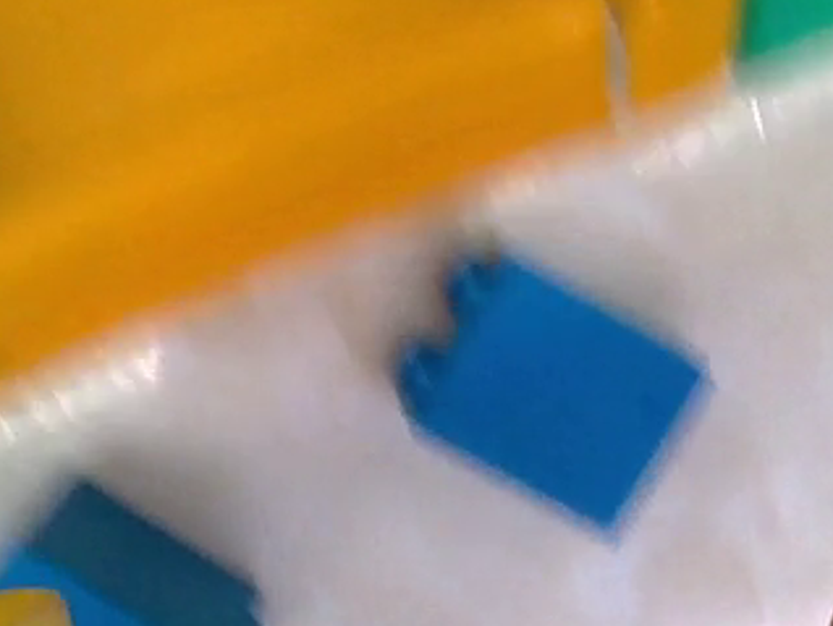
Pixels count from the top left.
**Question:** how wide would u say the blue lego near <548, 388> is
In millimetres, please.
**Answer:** about 37 mm

